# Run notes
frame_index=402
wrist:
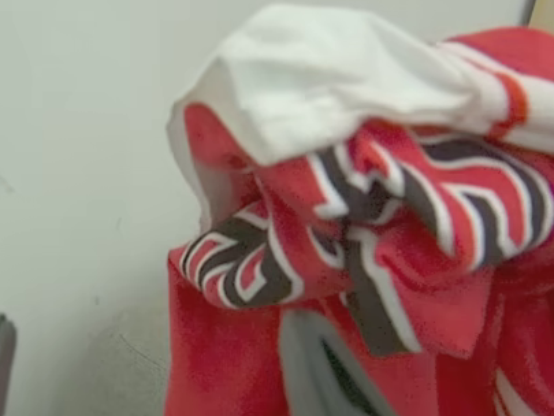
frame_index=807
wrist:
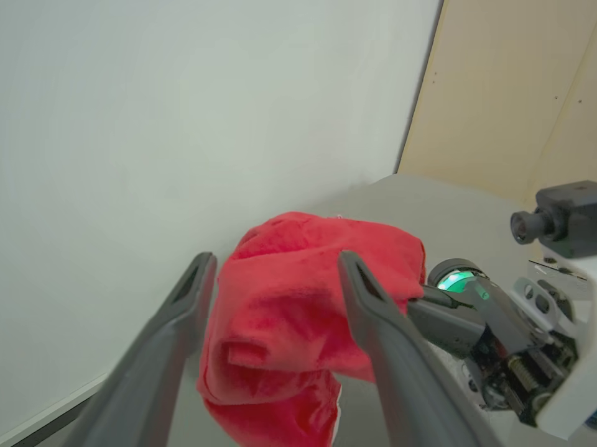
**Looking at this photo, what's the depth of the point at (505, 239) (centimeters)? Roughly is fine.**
88

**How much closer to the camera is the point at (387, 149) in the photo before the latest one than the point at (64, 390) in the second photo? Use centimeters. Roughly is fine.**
39

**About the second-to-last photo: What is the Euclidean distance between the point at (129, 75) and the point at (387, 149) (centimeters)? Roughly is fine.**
60

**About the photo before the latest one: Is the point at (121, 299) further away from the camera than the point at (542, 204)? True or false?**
True.

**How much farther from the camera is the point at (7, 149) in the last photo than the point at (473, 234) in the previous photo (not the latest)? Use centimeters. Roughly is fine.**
23

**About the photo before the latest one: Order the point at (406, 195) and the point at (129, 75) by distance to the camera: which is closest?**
point at (406, 195)

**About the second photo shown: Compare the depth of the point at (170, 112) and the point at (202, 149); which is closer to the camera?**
point at (170, 112)

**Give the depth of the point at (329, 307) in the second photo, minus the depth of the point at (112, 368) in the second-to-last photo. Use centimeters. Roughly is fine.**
-47

